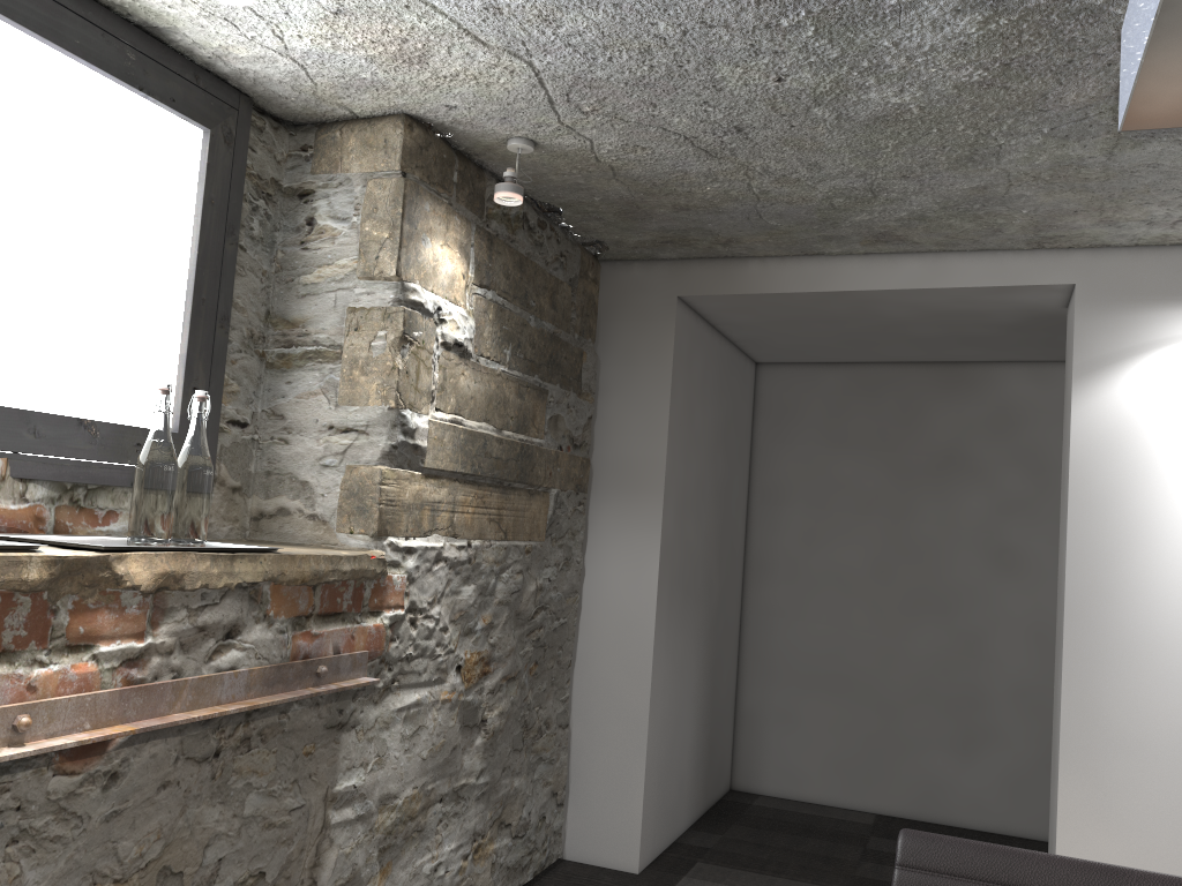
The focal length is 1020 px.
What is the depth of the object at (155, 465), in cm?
187.1
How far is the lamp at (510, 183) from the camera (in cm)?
264.4
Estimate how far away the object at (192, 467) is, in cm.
195.7
